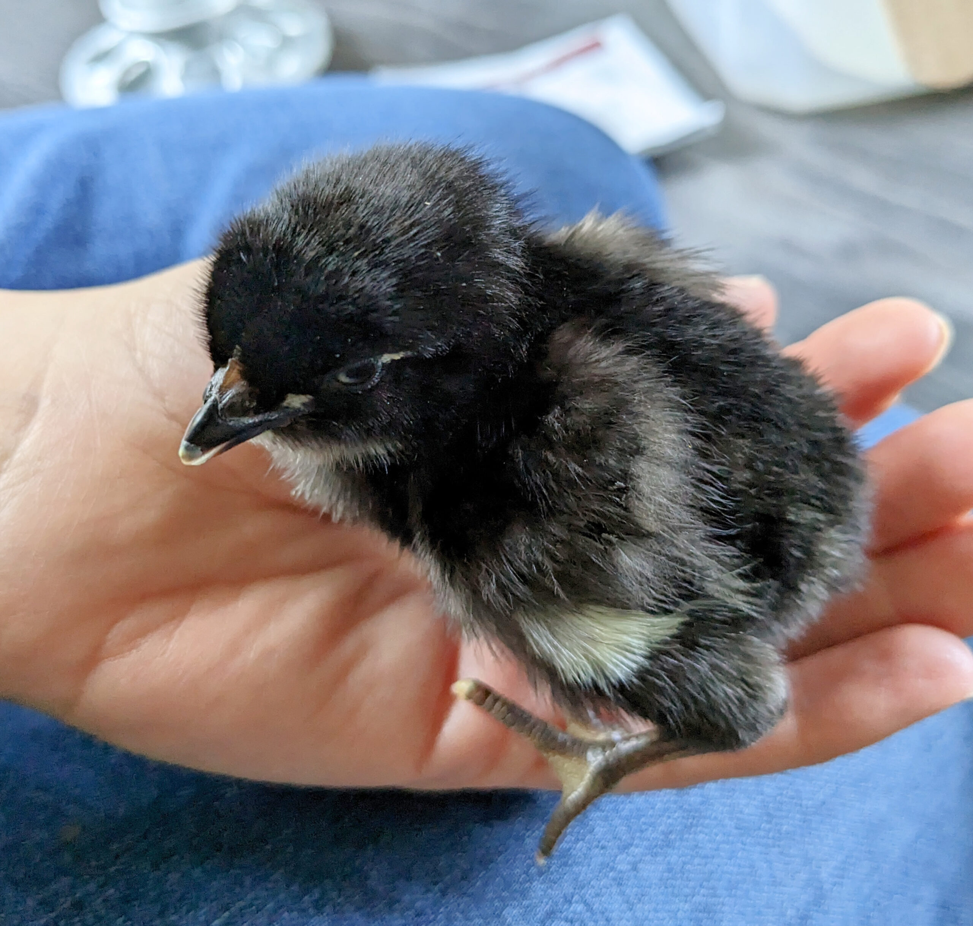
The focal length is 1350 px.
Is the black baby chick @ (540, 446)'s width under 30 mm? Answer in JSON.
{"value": false}
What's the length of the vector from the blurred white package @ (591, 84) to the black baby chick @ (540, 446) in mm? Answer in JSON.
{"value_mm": 205}
